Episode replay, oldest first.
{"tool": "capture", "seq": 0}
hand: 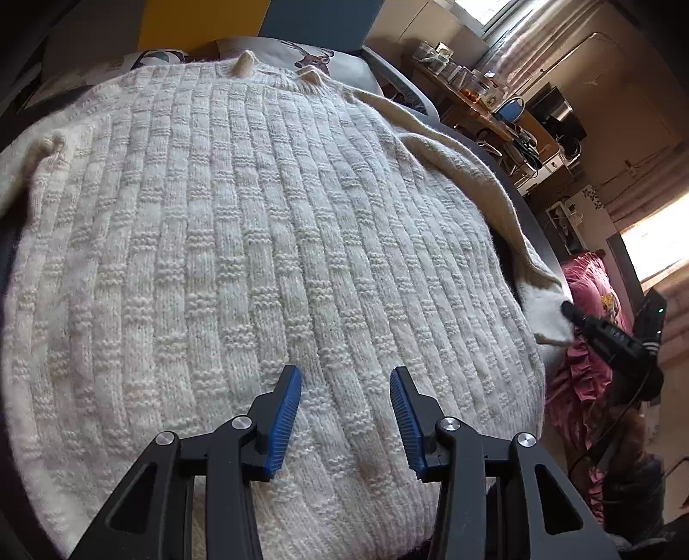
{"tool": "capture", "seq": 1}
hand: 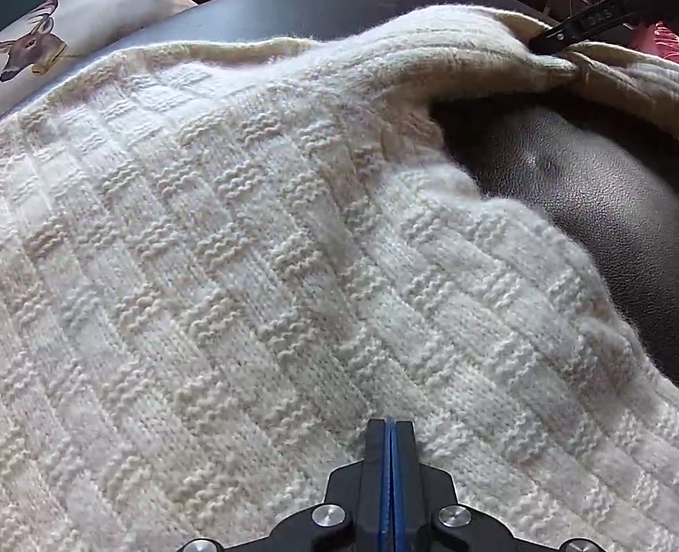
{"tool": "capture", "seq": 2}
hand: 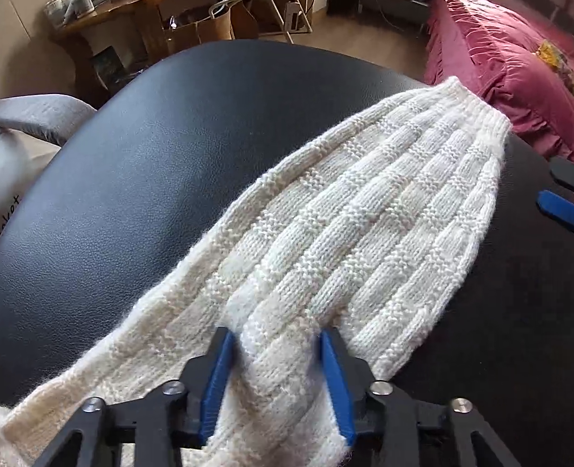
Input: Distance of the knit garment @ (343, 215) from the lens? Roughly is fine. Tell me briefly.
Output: 14 cm.
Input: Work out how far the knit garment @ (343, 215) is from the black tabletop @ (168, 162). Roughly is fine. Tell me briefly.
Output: Around 12 cm, point to point.
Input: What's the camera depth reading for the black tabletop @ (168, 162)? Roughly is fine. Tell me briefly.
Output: Around 17 cm.
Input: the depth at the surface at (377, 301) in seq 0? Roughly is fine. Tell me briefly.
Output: I'd say 16 cm.
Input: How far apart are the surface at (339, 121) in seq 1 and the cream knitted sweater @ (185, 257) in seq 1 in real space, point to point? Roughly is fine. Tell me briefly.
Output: Looks like 9 cm.
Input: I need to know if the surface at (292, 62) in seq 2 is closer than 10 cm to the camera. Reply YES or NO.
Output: NO
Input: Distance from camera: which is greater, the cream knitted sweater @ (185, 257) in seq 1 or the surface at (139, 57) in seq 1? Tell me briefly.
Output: It would be the surface at (139, 57) in seq 1.
